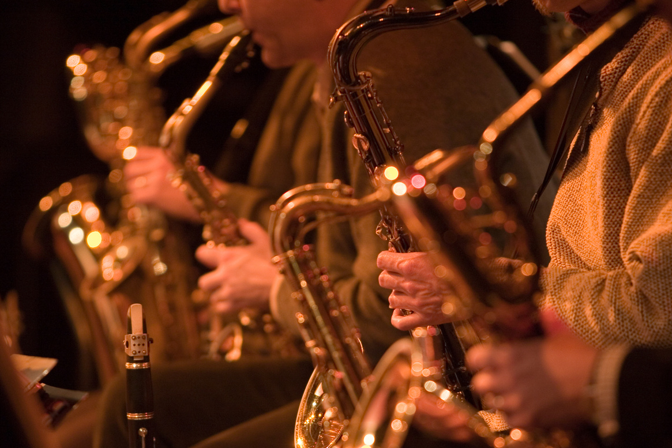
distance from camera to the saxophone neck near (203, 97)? around 7.4 feet
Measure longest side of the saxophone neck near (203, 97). around 0.7 feet
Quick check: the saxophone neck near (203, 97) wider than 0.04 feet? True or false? true
